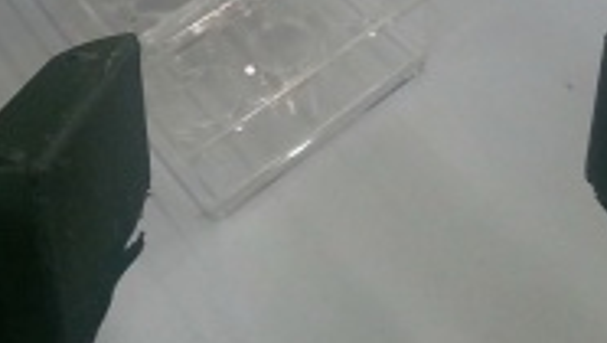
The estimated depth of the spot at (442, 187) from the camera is 7.8 in.
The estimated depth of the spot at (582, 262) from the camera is 7.2 in.
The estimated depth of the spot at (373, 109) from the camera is 8.3 in.
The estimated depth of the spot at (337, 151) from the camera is 8.1 in.
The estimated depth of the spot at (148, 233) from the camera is 7.9 in.
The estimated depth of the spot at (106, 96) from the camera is 3.6 in.
